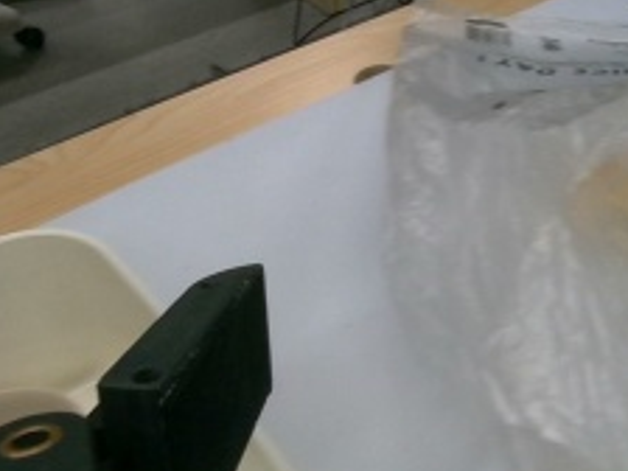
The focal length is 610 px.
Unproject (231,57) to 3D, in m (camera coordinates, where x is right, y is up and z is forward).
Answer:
(-0.202, 0.452, 1.627)

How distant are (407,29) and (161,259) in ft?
0.949

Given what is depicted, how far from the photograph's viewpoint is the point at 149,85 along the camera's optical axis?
5.139 feet

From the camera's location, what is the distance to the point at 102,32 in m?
1.743

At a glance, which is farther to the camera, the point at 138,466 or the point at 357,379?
the point at 357,379

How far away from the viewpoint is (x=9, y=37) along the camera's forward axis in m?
1.747

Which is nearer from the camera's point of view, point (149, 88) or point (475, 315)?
point (475, 315)

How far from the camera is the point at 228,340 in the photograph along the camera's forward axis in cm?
8.6

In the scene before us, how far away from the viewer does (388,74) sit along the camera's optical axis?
478 mm

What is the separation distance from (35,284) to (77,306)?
0.020 metres

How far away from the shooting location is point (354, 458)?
10.84 inches

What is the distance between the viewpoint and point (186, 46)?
1672mm

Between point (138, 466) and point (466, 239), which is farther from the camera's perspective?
point (466, 239)

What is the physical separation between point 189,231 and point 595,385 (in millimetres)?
246

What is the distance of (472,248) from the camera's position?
34.4 centimetres

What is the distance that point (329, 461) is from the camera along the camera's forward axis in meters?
0.275

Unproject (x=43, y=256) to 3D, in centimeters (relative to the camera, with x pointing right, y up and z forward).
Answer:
(-10.6, -0.9, 26.0)

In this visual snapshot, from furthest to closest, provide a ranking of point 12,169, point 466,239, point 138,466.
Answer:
point 12,169
point 466,239
point 138,466

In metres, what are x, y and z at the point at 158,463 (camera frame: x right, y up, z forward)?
(-0.017, -0.025, 0.069)

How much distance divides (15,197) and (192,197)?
128mm

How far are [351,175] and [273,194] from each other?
0.171 ft

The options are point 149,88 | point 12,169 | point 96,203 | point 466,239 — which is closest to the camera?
point 466,239

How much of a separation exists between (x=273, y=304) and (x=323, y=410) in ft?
0.233
